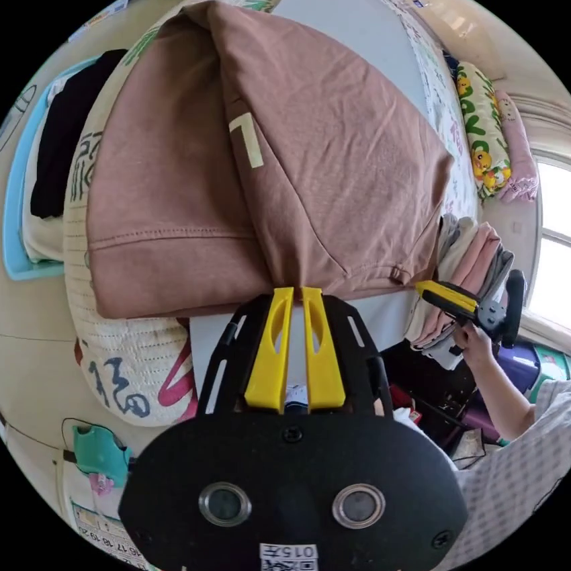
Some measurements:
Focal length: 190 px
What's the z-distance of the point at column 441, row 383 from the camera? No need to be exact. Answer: 0.69m
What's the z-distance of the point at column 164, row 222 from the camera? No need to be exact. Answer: 0.11m
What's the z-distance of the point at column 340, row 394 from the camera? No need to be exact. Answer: 0.06m
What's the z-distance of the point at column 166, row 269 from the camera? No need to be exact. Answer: 0.12m
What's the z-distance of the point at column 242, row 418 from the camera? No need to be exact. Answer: 0.05m
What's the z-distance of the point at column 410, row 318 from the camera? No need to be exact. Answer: 0.33m
